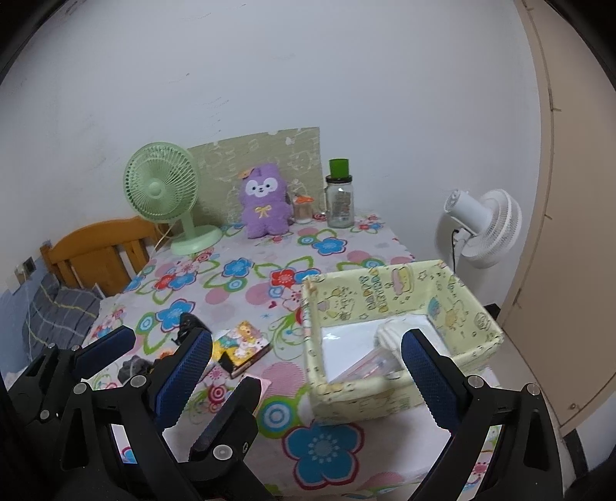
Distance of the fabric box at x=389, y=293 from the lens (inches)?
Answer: approximately 11.8 in
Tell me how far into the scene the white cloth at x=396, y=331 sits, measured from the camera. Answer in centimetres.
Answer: approximately 24.0 cm
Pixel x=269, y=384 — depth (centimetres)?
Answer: approximately 26.7 cm
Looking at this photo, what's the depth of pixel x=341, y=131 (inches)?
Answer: approximately 25.0 in
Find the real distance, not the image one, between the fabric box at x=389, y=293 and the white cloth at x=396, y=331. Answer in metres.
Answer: approximately 0.071 m
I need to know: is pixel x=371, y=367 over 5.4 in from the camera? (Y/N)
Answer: Y
